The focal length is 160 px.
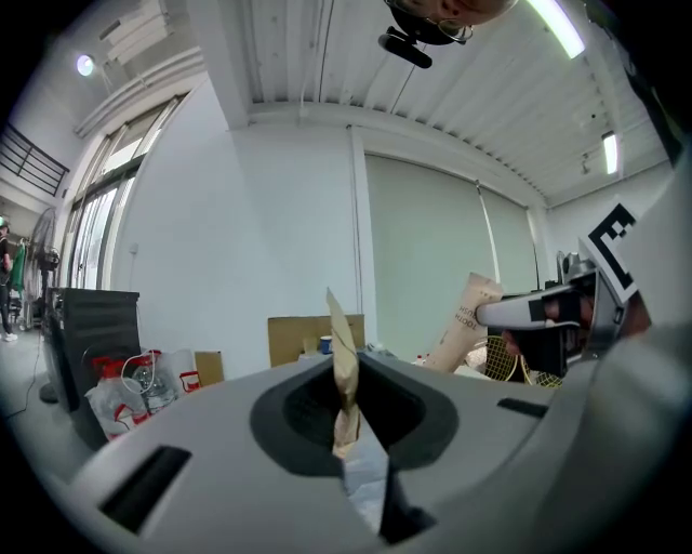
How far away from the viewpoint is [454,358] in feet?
0.57

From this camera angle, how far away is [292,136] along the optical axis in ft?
3.77

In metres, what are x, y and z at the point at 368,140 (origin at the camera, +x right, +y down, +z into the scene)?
(0.212, -1.406, 1.387)

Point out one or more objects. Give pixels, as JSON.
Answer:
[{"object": "packet", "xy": [341, 346]}]

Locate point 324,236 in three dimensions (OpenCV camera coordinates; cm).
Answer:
(-15.6, -27.4, 109.5)

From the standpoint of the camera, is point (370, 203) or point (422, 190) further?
point (422, 190)

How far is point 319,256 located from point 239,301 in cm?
59.9

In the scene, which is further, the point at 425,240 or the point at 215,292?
the point at 425,240

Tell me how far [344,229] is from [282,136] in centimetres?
106.6

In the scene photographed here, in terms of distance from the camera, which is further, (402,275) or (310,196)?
(402,275)

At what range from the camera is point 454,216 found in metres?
1.55

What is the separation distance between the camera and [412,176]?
5.020ft

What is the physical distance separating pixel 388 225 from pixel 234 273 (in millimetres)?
1251

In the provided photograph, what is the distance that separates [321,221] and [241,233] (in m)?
0.56

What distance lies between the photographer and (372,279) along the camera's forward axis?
1.08 metres

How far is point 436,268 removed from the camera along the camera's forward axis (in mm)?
1391

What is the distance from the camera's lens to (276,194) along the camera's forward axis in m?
1.06

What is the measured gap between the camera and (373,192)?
1.39 meters
